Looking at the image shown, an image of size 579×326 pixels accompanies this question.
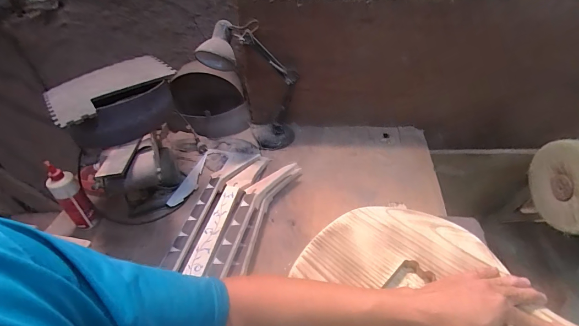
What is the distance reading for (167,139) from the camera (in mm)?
1240

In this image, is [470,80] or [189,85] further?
[189,85]

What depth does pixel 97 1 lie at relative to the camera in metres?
1.100

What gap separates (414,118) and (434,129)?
119 mm

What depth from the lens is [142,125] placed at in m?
0.796

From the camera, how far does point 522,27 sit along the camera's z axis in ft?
3.083

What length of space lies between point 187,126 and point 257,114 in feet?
0.962

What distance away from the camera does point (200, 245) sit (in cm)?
82.3

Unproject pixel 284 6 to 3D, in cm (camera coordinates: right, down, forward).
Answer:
(-1.5, -44.5, 89.8)

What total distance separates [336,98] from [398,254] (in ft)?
2.705

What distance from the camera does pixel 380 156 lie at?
1.076m

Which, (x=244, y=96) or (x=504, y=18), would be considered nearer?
(x=504, y=18)

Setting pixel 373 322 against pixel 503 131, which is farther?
pixel 503 131

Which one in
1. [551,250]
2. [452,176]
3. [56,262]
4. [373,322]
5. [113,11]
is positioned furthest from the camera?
[551,250]

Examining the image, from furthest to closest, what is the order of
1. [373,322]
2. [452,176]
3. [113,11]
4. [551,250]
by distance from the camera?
[551,250] → [452,176] → [113,11] → [373,322]

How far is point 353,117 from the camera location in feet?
4.214

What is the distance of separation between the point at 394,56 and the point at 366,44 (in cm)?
12.0

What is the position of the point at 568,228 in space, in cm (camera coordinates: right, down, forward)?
(78.0, 18.2, 88.3)

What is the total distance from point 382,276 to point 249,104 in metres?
0.967

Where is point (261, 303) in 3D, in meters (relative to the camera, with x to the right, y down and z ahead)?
(-0.032, 0.160, 0.360)

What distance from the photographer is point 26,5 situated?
1104mm

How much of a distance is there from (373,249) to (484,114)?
1.053 metres

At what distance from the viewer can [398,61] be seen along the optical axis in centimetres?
104.9
